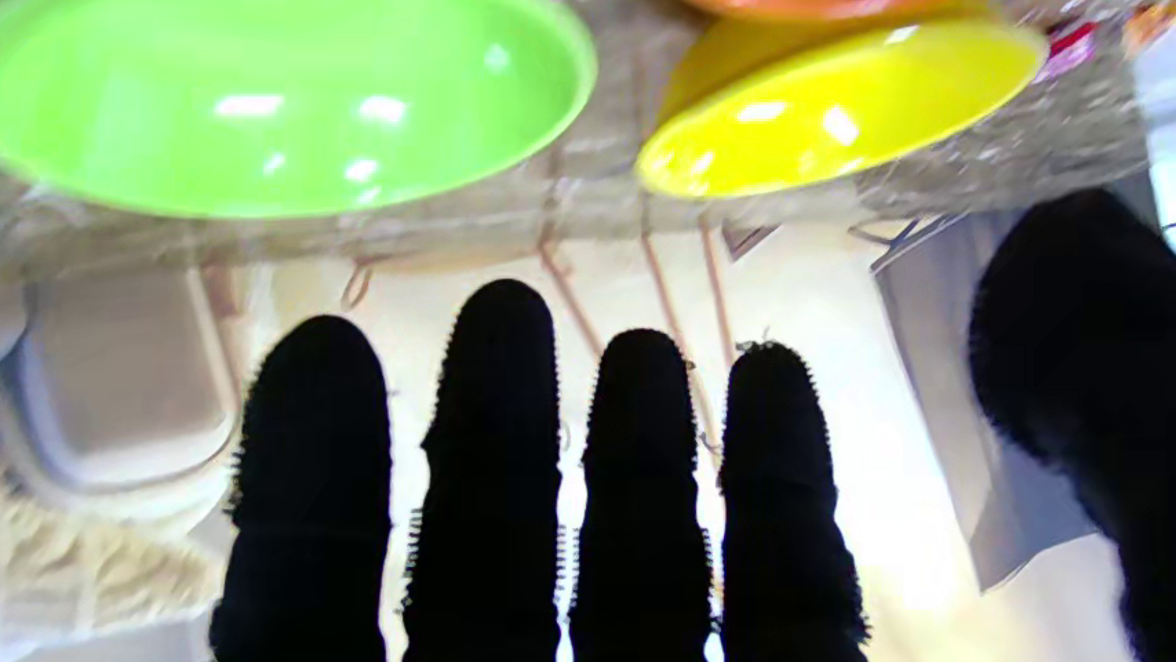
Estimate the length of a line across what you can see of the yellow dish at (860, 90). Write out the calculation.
True span ≈ 12.7 cm
Edge pixels: (662, 114), (1027, 82)
Span in pixels = sqrt((1027 - 662)^2 + (114 - 82)^2) = 366 px
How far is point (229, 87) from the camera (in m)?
0.20
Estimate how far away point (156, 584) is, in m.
0.42
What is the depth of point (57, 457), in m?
0.42
